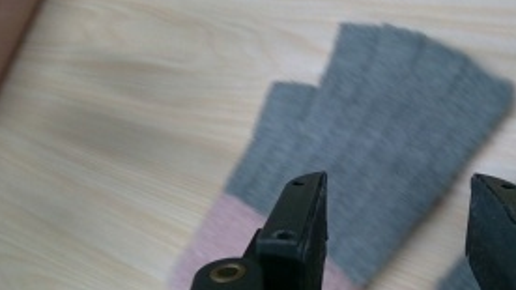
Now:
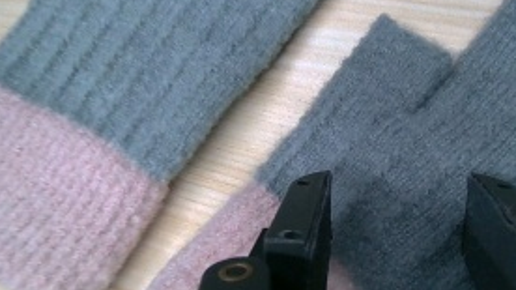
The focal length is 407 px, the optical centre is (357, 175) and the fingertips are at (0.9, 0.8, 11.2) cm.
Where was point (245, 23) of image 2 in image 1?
[425, 158]
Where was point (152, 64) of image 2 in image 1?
[350, 189]
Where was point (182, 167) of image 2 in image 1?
[375, 275]
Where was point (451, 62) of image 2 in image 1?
out of view
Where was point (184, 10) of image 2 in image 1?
[374, 145]
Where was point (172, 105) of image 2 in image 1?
[368, 224]
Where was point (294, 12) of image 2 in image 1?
[464, 149]
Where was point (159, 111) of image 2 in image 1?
[358, 228]
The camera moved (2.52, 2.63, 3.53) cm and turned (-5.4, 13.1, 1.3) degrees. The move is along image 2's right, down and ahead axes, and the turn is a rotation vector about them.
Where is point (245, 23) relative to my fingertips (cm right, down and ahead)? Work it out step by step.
Match in image 1: (425, 158)
Lens distortion: small
Corrected for the turn = (425, 158) rotated by (5.4, -13.1, -1.3) degrees = (331, 119)
Shift in y = 119 − 23 = 96 px
Pixels from centre = 119 − 175 = -56 px
Depth = (focal length × move down − pixels from centre × move ahead) / shift = (407 × 2.63 − (-56) × 3.53) / 96 = (1070.41 − (-197.68)) / 96 = 1268.09 / 96 = 13.2 cm
Right of the camera = (x − centre x) × depth / focal length = (245 − 357) × 13.2 / 407 = -3.6 cm
Down from the camera = (y − centre y) × depth / focal length = (23 − 175) × 13.2 / 407 = -4.9 cm
From the fingertips = (right, down, depth) − fingertips = (-3.6, -4.9, 13.2) − (0.9, 0.8, 11.2) = (-4.5, -5.7, 2.0) cm
Between the fingers? no
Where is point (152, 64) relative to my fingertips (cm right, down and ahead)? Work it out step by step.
Match in image 1: (350, 189)
Lens distortion: small
Corrected for the turn = (350, 189) rotated by (5.4, -13.1, -1.3) degrees = (255, 152)
Shift in x = 255 − 152 = 103 px
Pixels from centre = 255 − 357 = -102 px
Depth = (focal length × move right − pixels from centre × move ahead) / shift = (407 × 2.52 − (-102) × 3.53) / 103 = (1025.64 − (-360.06)) / 103 = 1385.7 / 103 = 13.5 cm
Right of the camera = (x − centre x) × depth / focal length = (152 − 357) × 13.5 / 407 = -6.8 cm
Down from the camera = (y − centre y) × depth / focal length = (64 − 175) × 13.5 / 407 = -3.7 cm
From the fingertips = (right, down, depth) − fingertips = (-6.8, -3.7, 13.5) − (0.9, 0.8, 11.2) = (-7.7, -4.5, 2.3) cm
Between the fingers? no
